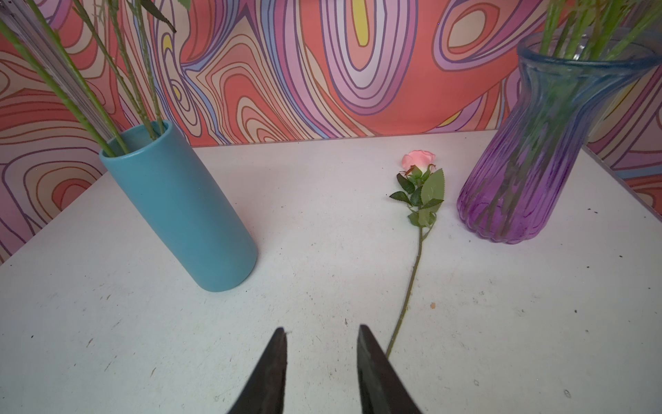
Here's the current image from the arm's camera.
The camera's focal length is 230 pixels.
Q: To widen the gap between the rose at pixel (419, 158) and the blue vase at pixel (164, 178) by moving only the rose at pixel (419, 158), should it be shoved right or left in the image?
A: right
Q: Swiping the blue vase toward the gripper: right or left, from the camera's view?
A: right
Q: Rebuilding this photo as paper cutout layers, should the blue vase be placed in front of the rose at pixel (419, 158)?
A: yes
